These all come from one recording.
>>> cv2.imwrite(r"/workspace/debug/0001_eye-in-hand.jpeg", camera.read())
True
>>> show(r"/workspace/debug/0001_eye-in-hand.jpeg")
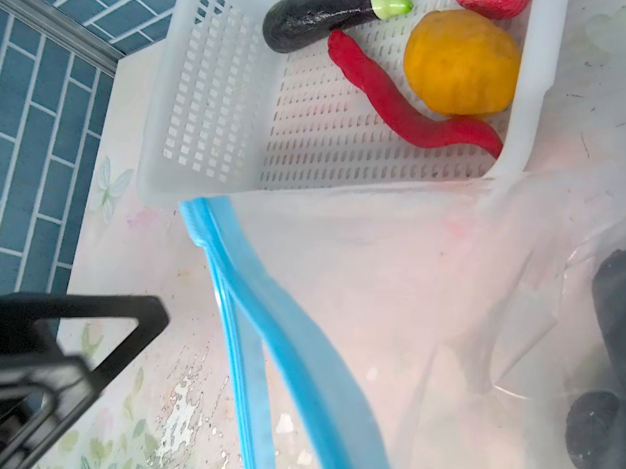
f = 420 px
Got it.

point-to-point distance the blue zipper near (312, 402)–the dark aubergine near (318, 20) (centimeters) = 41
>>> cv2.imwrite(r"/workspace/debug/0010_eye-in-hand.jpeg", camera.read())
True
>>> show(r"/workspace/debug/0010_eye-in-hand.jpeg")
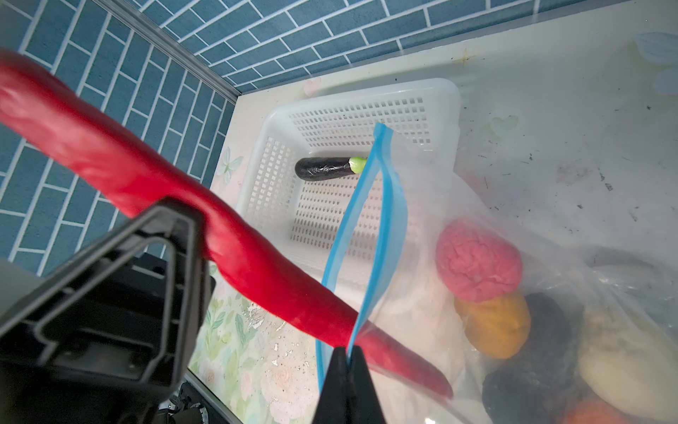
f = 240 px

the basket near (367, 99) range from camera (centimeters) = 35
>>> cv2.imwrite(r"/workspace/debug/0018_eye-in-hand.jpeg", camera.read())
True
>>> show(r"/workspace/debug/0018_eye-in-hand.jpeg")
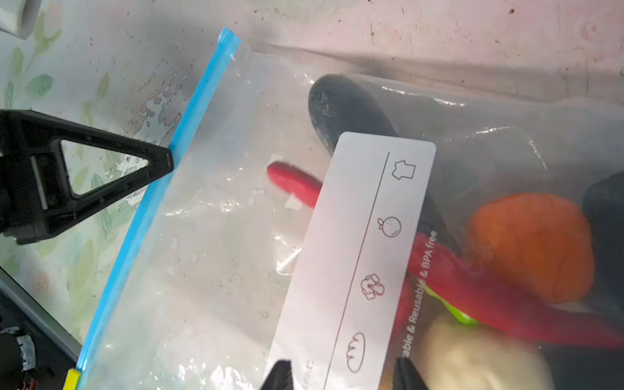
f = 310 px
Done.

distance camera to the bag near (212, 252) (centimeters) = 29
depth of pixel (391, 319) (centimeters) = 13
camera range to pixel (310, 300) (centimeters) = 15
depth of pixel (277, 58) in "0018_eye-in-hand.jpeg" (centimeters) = 28
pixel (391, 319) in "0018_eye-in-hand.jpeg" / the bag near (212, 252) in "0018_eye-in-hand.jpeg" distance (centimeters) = 20
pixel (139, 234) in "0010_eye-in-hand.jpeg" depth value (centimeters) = 8
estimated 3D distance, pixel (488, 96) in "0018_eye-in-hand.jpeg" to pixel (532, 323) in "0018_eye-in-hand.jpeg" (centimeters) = 14
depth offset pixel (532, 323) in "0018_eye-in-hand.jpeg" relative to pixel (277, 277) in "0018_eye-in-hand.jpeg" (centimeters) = -13
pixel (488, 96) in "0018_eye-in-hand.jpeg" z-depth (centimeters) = 20
